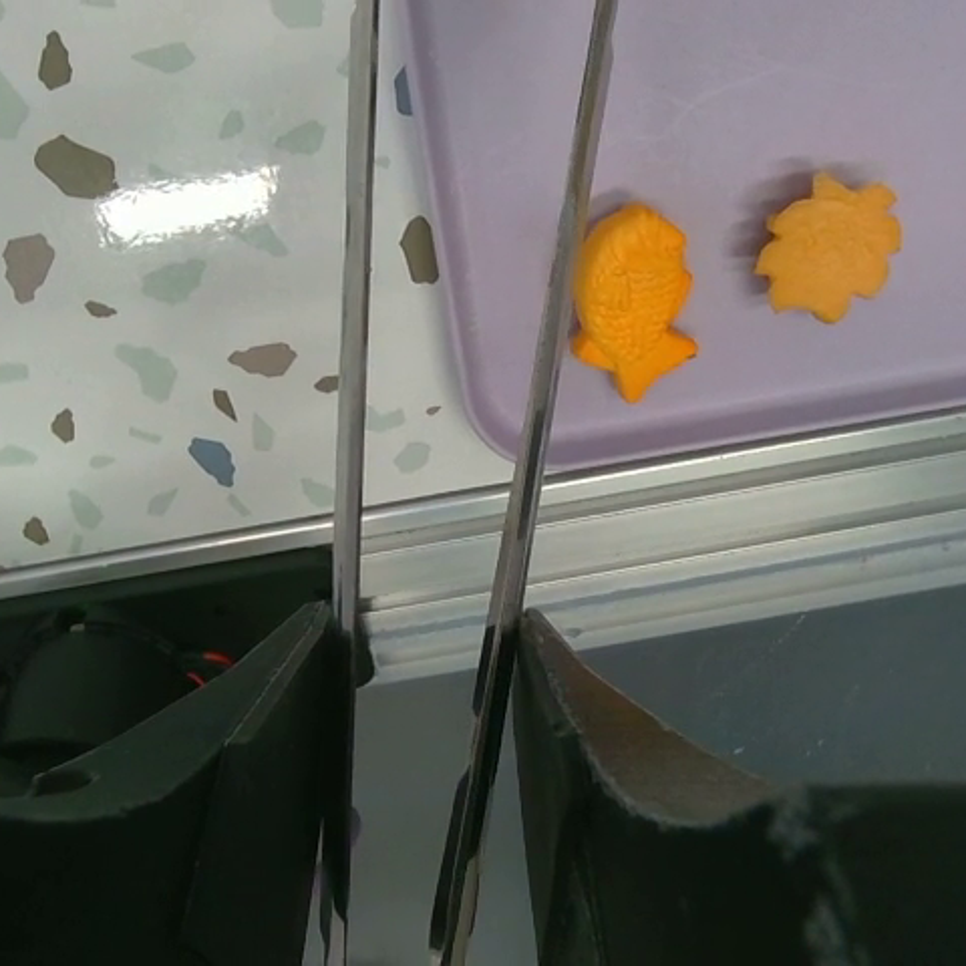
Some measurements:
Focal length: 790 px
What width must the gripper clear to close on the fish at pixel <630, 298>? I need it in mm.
approximately 34 millimetres
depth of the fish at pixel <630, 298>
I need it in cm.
approximately 23.1 centimetres
